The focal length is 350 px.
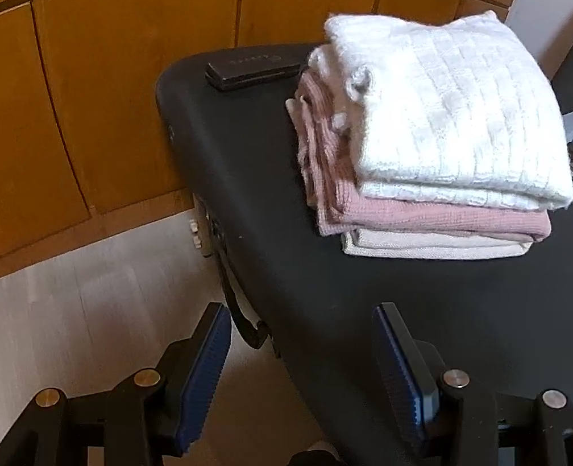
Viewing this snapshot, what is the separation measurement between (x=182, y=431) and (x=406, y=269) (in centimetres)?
30.7

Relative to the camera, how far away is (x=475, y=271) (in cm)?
34.6

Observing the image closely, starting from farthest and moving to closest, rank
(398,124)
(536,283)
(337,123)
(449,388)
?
(536,283) → (337,123) → (398,124) → (449,388)

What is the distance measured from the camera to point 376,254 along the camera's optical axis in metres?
0.310

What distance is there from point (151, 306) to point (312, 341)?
0.624m

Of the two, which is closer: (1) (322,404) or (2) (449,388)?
(2) (449,388)

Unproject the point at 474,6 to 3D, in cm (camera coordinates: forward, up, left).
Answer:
(89.1, 77.4, -64.6)

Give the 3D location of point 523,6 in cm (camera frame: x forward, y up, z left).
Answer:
(91.8, 87.8, -92.7)

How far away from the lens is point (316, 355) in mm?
287

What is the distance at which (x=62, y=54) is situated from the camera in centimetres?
45.6

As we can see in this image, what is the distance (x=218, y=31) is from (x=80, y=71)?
0.907 ft

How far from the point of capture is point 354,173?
272 mm

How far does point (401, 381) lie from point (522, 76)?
312 mm

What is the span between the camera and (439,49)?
0.901 ft

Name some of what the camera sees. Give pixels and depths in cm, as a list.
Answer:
- white knit (450,116): 24.0 cm
- black padded table (478,332): 30.3 cm
- small black flat case (251,67): 51.2 cm

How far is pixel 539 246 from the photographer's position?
380 millimetres

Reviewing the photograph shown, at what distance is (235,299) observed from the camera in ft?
1.258

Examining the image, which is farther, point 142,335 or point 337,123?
point 142,335
